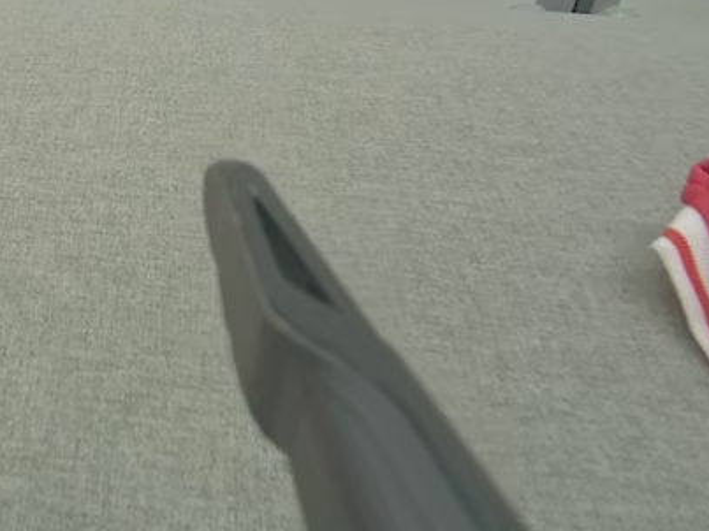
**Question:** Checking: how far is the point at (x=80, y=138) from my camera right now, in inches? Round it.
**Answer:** 11 inches

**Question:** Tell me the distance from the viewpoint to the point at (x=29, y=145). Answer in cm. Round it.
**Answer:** 27 centimeters

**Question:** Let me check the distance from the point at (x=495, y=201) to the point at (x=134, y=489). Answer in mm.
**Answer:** 148 millimeters

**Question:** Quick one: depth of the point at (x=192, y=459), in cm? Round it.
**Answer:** 20 centimeters

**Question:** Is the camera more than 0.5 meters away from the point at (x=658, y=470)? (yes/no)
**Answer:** no

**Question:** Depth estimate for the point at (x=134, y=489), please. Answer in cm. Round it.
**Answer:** 19 centimeters

